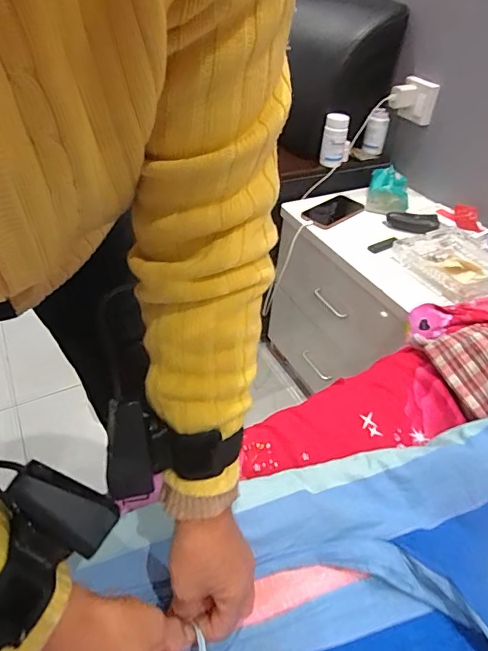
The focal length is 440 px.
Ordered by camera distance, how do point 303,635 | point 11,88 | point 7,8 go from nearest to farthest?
1. point 7,8
2. point 11,88
3. point 303,635

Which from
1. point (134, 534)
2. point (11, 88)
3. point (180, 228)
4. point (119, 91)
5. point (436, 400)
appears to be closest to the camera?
point (11, 88)

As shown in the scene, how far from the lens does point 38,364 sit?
3.881 ft

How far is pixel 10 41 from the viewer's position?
0.491 feet

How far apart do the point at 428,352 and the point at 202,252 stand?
1.592 ft

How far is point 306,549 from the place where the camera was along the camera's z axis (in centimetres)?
42.9

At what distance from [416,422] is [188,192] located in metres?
0.491

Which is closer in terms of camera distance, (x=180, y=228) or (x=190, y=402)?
(x=180, y=228)

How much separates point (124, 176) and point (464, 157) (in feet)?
3.253

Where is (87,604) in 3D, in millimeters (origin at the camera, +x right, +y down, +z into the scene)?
(-100, 178, 299)

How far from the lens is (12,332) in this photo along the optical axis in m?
1.176

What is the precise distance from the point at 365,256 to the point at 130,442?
0.791 m

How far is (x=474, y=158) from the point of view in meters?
0.965

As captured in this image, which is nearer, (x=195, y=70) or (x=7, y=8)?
(x=7, y=8)

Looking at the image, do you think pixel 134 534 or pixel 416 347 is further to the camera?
pixel 416 347

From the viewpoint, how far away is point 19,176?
0.190m

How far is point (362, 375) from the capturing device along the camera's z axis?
66.0cm

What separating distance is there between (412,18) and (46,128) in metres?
1.100

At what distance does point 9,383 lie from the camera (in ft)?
3.733

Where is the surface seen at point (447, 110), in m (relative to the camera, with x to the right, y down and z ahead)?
(0.476, -0.504, 0.987)

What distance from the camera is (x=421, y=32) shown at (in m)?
0.953

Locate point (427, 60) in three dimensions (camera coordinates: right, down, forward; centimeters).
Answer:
(42.2, -60.7, 96.3)

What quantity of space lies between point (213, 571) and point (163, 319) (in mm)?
191
